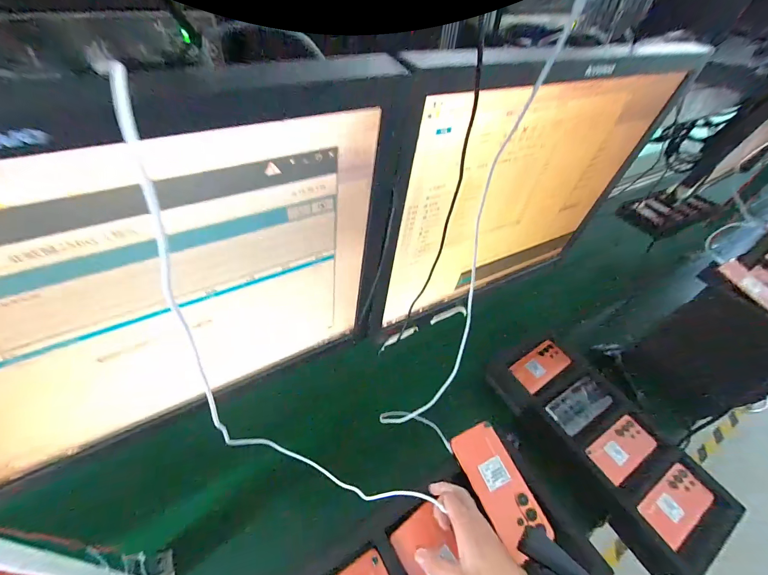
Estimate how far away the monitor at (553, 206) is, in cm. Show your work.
Edge pixels: (398, 56), (709, 56)
True span: about 35.2 cm
Span in pixels = 709 - 398 = 311 px
Focal length: about 330 px
Distance from the camera = focal length * true span / span in pixels = 330 * 35.2 / 311 = 37.4 cm
